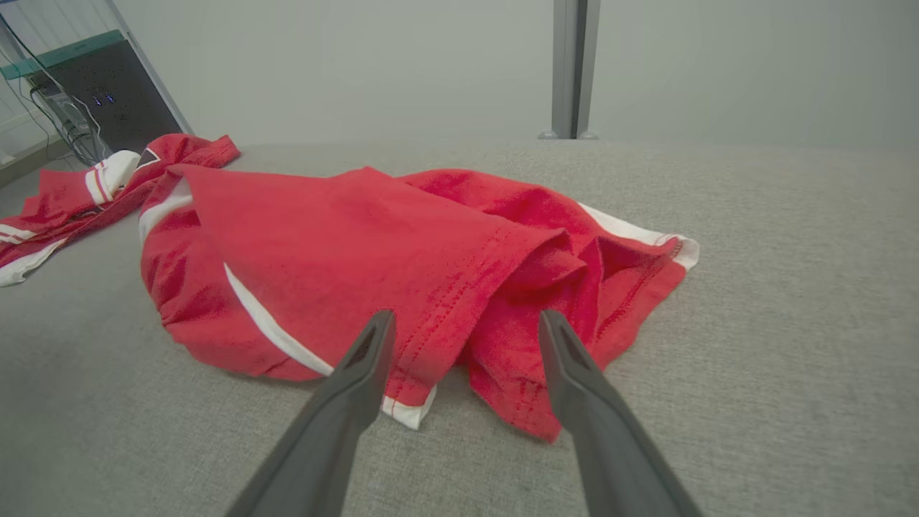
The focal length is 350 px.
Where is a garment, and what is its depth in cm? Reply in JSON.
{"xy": [282, 255], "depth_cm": 15.2}
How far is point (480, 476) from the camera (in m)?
0.135
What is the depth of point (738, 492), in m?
0.120
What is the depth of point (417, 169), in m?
0.327
